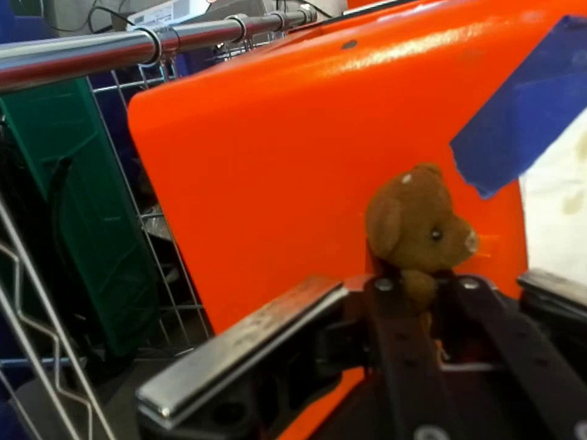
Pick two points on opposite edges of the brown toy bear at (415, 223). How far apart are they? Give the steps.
True size ≈ 3.3 cm
Opposite edges: (385, 184), (450, 269)
Apparent size = √((450 − 385)² + (269 − 184)²) = 107 px
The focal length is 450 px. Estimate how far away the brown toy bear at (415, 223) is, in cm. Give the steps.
Distance = focal length × true size / apparent size = 450 × 3.3 / 107 = 13.9 cm
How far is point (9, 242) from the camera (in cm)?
23.8
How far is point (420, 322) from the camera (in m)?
0.10
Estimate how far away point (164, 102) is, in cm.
18.0
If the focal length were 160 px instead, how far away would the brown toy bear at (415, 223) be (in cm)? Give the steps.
Distance = focal length × true size / apparent size = 160 × 3.3 / 107 = 4.9 cm
